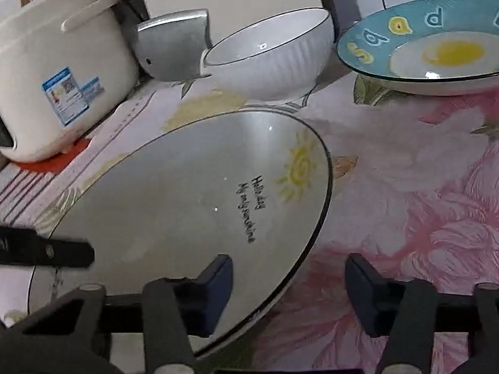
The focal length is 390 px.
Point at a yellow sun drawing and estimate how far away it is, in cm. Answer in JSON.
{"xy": [296, 180], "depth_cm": 18.6}
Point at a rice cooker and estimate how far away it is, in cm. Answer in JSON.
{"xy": [49, 71], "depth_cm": 41.1}
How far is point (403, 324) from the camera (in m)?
0.073
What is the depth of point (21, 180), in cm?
46.4
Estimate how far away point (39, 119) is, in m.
0.419
